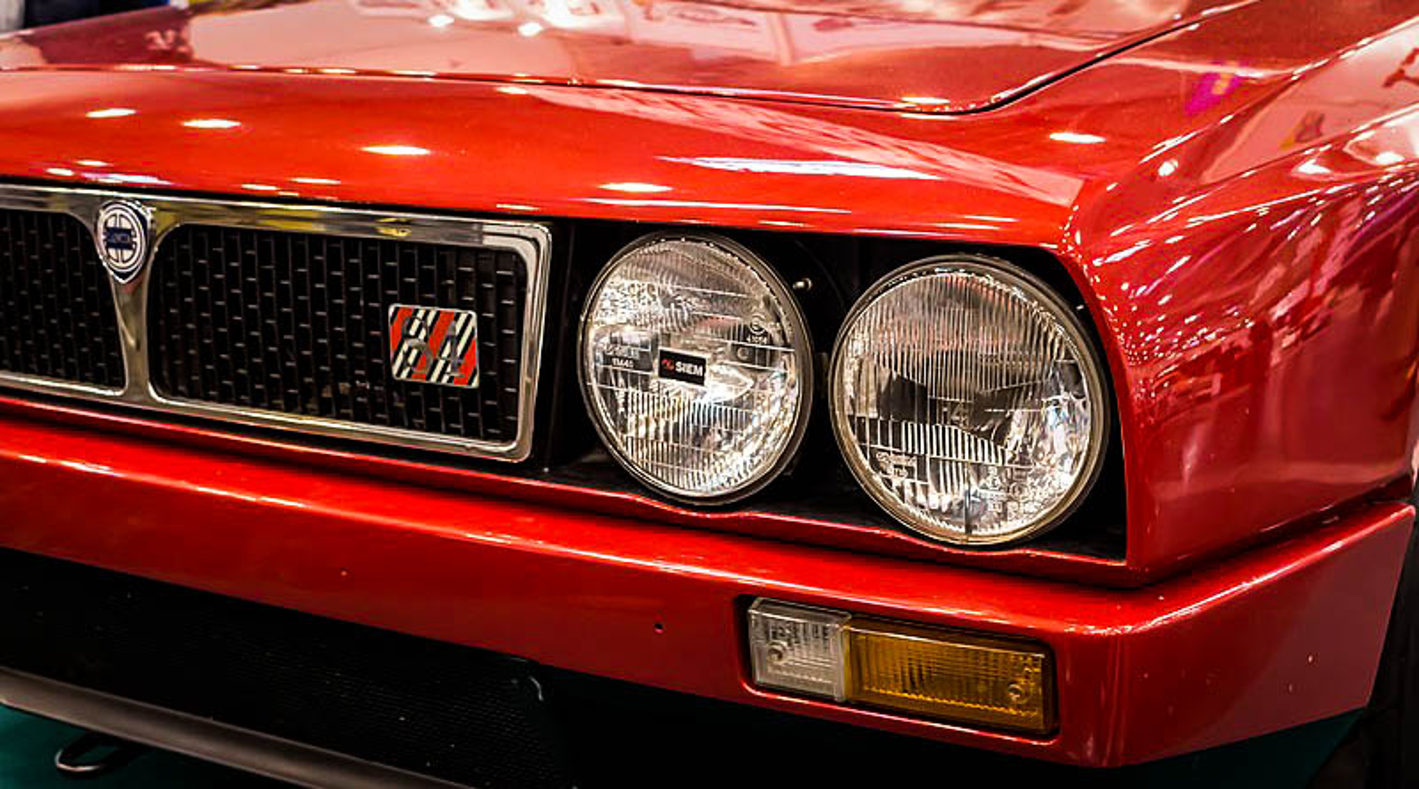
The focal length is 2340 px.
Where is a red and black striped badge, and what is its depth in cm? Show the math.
Pixel: (433, 346)
Endpoints: (389, 328), (476, 362)
Size in pixels = sqrt((476 - 389)^2 + (362 - 328)^2) = 93 px
Actual size: about 5.3 cm
Depth = focal length * actual size / size in pixels = 2340 * 5.3 / 93 = 133.4 cm
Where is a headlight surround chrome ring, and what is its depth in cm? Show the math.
Pixel: (956, 414)
Endpoints: (942, 257), (988, 545)
Size in pixels = sqrt((988 - 942)^2 + (545 - 257)^2) = 292 px
Actual size: about 14.6 cm
Depth = focal length * actual size / size in pixels = 2340 * 14.6 / 292 = 117.0 cm
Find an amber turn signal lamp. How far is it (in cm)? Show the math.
Pixel: (901, 667)
Endpoints: (749, 639), (1050, 695)
Size in pixels = sqrt((1050 - 749)^2 + (695 - 639)^2) = 306 px
Actual size: about 15.4 cm
Depth = focal length * actual size / size in pixels = 2340 * 15.4 / 306 = 117.8 cm
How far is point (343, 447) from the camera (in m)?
1.372
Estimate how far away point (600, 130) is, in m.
1.270
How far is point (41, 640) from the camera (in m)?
1.532
